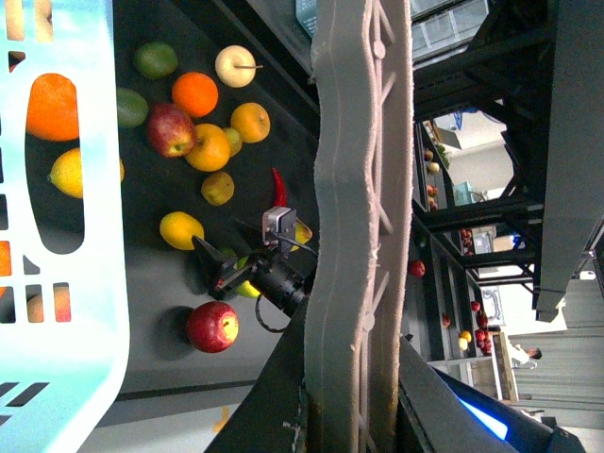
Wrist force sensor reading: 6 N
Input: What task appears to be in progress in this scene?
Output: Sorting or picking produce
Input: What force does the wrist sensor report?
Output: The wrist sensor reports a force of 6 N.
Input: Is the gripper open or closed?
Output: It appears to be open
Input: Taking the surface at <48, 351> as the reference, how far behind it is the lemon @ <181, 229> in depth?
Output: 36.4 centimetres.
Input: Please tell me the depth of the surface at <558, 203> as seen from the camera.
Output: 70.8 centimetres.
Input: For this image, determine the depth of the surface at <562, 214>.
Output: 76.4 centimetres.
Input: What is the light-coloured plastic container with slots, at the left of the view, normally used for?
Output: It is normally used for holding and carrying items.
